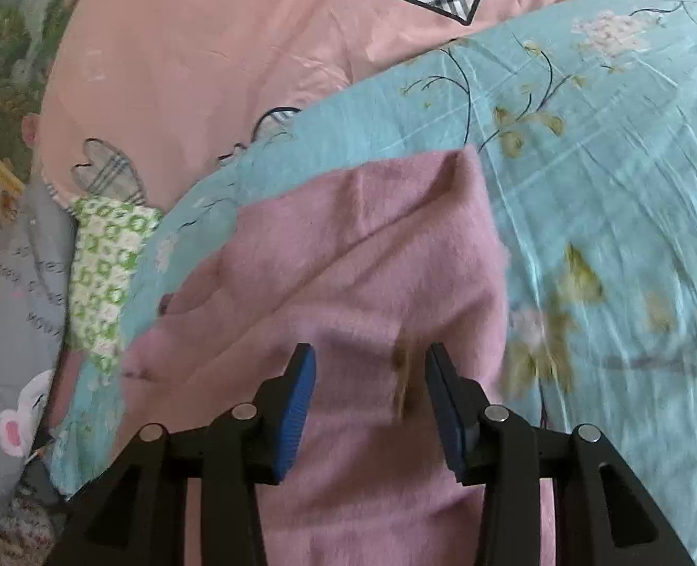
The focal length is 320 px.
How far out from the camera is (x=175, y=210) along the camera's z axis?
1.497ft

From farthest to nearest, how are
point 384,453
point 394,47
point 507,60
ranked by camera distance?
1. point 394,47
2. point 507,60
3. point 384,453

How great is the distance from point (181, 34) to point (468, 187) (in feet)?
1.115

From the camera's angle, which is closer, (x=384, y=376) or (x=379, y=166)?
(x=384, y=376)

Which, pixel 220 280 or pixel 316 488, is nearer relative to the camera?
pixel 316 488

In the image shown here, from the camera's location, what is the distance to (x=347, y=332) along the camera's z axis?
0.158 meters

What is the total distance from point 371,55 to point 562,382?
324 mm

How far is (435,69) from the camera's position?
0.223 meters

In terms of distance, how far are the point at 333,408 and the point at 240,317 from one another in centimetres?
12.8

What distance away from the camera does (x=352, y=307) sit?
17.2 centimetres

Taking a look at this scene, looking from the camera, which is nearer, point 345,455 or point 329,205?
point 345,455

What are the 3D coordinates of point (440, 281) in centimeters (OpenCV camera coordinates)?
(4.5, -0.1, 15.4)

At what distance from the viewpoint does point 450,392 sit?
8.6 cm

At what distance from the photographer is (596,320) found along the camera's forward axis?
0.383 feet

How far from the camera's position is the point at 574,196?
5.42 inches

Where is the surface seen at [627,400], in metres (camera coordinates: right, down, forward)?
(0.117, 0.053, 0.092)

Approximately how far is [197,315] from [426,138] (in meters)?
0.257

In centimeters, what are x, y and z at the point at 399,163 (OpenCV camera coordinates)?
(3.2, -7.7, 19.7)

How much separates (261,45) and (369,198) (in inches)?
8.91

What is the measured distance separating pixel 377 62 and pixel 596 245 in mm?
273

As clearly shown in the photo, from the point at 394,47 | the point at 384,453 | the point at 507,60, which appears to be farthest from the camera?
the point at 394,47

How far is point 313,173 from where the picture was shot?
26.5 cm

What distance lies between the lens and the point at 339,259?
0.201m
